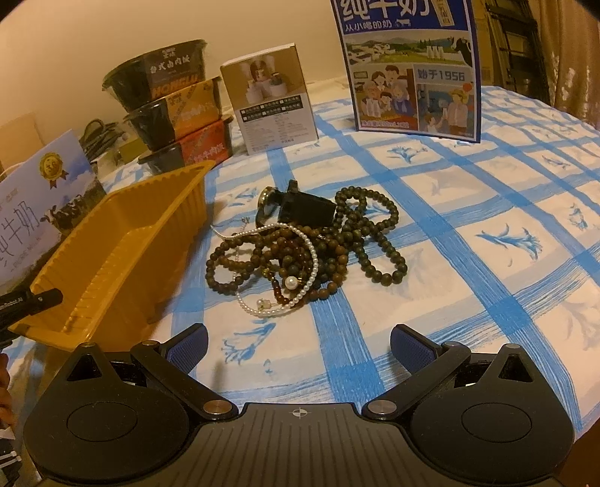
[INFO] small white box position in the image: (274, 97)
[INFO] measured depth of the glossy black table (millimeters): not visible
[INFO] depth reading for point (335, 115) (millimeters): 569
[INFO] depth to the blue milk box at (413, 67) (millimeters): 332
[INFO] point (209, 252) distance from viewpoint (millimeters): 281
